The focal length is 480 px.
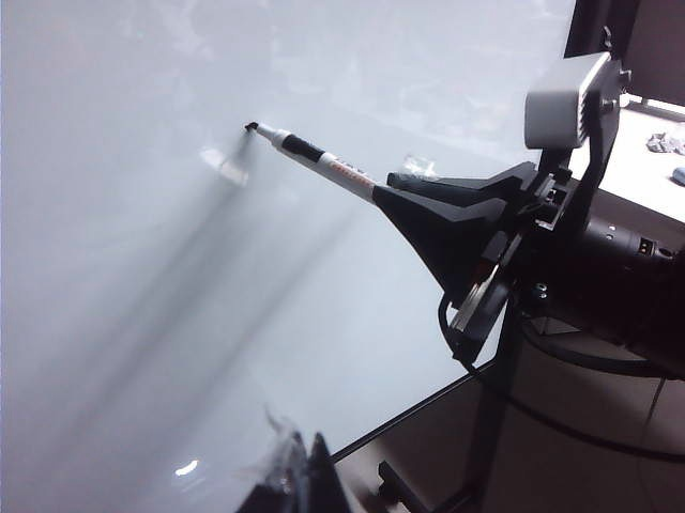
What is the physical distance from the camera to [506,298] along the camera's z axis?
24.1 centimetres

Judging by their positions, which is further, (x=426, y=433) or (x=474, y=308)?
(x=426, y=433)

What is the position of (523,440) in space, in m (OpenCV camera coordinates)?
(0.507, 0.540, 1.438)

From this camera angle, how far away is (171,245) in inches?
13.37

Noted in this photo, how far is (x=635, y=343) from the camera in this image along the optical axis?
9.40 inches

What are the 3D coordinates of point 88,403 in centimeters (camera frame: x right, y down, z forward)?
(-19.3, 10.7, 35.9)

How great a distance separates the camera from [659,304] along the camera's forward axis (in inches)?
8.92

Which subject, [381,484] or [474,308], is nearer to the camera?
[474,308]

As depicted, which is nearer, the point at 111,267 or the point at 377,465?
the point at 111,267

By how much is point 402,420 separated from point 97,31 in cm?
55.1

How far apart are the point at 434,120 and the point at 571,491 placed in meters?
1.25

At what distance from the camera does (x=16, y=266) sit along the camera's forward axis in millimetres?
288

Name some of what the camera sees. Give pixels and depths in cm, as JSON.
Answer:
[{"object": "whiteboard", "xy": [128, 268], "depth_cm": 32.9}, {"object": "marker pen", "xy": [320, 162], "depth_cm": 30.9}]

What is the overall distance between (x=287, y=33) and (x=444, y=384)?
50.3 cm

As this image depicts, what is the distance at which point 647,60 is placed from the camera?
1.69 meters

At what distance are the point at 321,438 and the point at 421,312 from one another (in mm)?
182

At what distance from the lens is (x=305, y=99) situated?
351 millimetres

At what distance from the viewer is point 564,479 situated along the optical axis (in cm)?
133.2
